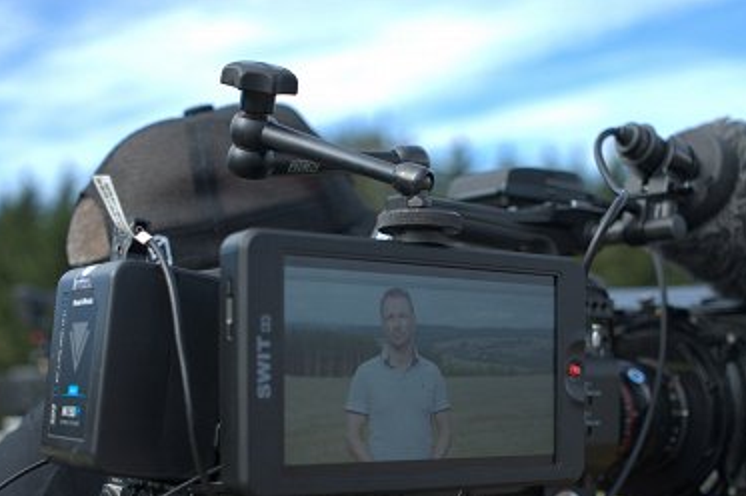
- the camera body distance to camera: 0.870 m
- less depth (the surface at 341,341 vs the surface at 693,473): the surface at 341,341
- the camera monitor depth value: 0.863 m
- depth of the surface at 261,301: 0.807 m
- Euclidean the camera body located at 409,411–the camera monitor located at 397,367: 0.024 m
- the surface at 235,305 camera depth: 0.809 m
